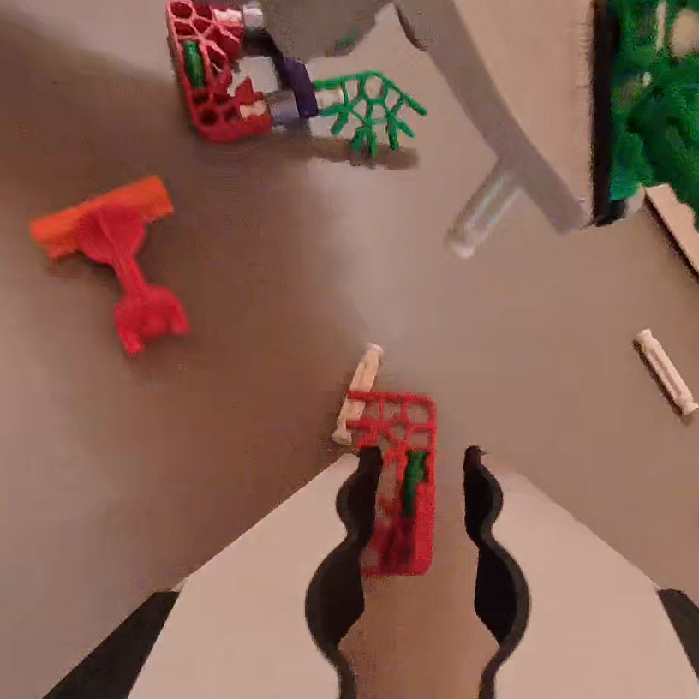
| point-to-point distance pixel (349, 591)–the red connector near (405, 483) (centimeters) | 8.0 |
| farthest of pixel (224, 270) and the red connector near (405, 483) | pixel (224, 270) |
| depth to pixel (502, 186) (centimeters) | 11.2 |
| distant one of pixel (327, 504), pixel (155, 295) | pixel (155, 295) |
